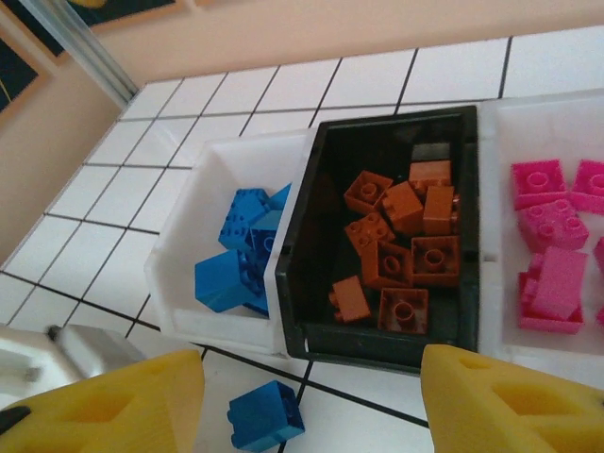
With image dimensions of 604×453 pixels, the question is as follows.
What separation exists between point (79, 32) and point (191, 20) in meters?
0.235

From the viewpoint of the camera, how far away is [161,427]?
0.069m

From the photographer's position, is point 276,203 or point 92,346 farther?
point 276,203

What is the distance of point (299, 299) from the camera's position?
258 millimetres

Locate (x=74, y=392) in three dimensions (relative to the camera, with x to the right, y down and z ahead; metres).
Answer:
(-0.043, 0.030, 0.069)

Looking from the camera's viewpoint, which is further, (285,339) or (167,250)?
(167,250)

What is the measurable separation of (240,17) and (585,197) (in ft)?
1.534

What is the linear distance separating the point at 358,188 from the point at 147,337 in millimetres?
247

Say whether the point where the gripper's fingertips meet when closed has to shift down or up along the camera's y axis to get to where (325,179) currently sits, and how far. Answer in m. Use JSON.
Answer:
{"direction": "up", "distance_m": 0.074}

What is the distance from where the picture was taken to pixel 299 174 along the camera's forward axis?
0.951ft

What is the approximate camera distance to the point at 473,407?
65mm

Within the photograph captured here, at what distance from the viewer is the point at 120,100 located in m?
0.722

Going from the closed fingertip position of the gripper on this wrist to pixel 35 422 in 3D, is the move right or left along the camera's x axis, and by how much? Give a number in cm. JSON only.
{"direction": "left", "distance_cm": 4.5}

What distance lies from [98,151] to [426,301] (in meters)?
0.587

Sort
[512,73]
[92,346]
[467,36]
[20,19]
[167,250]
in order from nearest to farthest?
[92,346] < [167,250] < [512,73] < [467,36] < [20,19]

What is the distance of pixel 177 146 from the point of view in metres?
0.531

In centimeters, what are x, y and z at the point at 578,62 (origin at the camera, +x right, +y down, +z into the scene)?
(25.9, -15.7, 34.6)

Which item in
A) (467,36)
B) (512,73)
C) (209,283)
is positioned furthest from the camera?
(467,36)

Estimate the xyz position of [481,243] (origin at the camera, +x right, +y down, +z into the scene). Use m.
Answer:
(0.098, 0.007, 0.203)

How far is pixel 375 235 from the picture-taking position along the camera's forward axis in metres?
0.293

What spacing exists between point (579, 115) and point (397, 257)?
148 millimetres

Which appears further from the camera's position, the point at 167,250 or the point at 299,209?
the point at 167,250

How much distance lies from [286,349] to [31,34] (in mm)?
675

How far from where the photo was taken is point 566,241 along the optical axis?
9.61 inches

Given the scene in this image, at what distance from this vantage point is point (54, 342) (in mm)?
149

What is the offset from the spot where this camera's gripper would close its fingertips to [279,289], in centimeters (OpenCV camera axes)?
(-1.6, 0.4, 15.0)

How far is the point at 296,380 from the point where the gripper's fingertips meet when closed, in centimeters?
20.6
